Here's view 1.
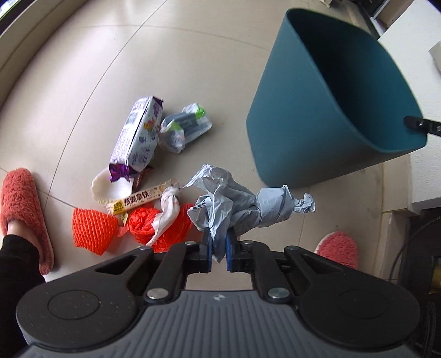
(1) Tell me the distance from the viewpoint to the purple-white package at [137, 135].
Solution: 344 millimeters
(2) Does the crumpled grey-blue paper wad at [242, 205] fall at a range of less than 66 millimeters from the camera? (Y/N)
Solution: N
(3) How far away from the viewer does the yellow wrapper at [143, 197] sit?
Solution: 376 millimeters
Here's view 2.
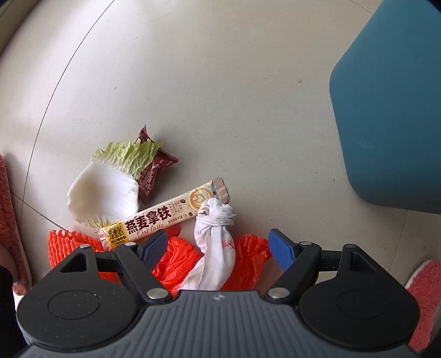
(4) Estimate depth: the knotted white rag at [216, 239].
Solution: 145 millimeters
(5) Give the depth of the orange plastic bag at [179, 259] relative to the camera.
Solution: 180 millimeters
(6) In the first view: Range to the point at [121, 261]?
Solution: 81 millimeters
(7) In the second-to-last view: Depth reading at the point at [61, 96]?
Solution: 408 millimeters
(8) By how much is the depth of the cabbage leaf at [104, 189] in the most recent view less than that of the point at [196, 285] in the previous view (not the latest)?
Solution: 164 millimeters
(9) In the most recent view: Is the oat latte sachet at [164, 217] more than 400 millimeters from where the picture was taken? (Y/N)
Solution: N
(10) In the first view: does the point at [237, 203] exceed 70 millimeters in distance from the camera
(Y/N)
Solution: Y
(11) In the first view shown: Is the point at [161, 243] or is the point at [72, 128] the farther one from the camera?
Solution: the point at [72, 128]
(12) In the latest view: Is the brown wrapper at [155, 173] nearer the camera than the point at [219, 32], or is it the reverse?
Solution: the brown wrapper at [155, 173]
